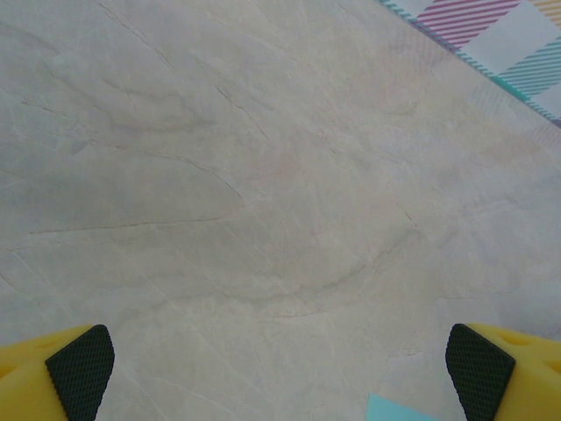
The spot at 351,156 has a depth from the camera of 11.5 inches.
Along the camera's viewing axis, the spot at 553,181 is 19.0 inches out.
Measured from the camera, the spot at 284,124 is 10.5 inches away.
The distance from the camera to the spot at 404,379 is 9.9 inches.
The spot at 63,286 sits 6.6 inches from the camera.
Of the spot at 541,60 and the spot at 256,274, the one sitting further away is the spot at 541,60.
